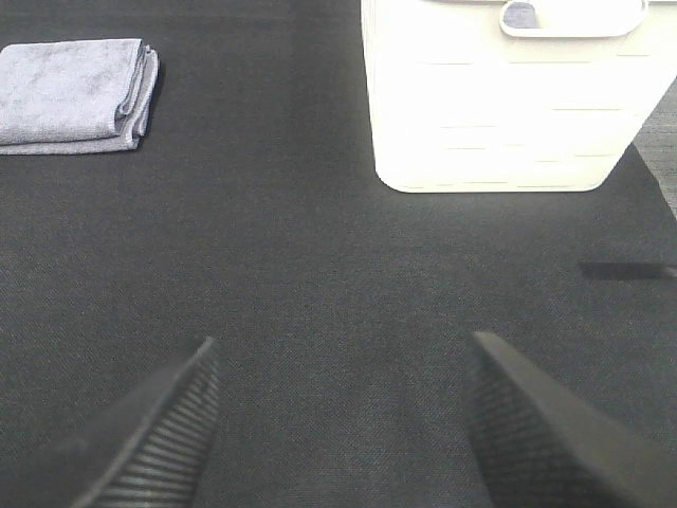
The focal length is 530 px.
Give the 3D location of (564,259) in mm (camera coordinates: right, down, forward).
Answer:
(188, 20, 443)

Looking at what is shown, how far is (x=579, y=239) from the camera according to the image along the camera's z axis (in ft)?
1.497

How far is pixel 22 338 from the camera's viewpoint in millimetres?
391

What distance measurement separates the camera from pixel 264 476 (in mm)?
333

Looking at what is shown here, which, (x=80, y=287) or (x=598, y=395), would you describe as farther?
(x=80, y=287)

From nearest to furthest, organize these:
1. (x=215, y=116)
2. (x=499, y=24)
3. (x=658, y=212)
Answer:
(x=499, y=24), (x=658, y=212), (x=215, y=116)

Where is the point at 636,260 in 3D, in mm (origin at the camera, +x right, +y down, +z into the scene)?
(246, 21, 443)

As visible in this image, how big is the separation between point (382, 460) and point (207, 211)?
256 millimetres

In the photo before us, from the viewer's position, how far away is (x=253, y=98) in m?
0.575

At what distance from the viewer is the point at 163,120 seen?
550mm

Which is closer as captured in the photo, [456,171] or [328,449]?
[328,449]

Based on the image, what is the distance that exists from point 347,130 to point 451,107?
0.543 feet

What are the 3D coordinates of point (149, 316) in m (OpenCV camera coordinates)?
(-0.143, 0.062, 0.403)

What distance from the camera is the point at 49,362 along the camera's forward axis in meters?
0.379

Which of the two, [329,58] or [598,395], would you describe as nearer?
[598,395]

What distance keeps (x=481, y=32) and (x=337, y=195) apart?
0.194 m

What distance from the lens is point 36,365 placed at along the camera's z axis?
0.377 meters

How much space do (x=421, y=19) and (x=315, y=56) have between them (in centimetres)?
30.7

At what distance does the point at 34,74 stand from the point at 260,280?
14.00 inches

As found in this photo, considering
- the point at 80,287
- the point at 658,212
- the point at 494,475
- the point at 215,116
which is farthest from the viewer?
the point at 215,116

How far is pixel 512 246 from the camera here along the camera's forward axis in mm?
452

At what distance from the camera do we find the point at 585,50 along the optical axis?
0.356 m

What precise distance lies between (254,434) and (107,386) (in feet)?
0.358
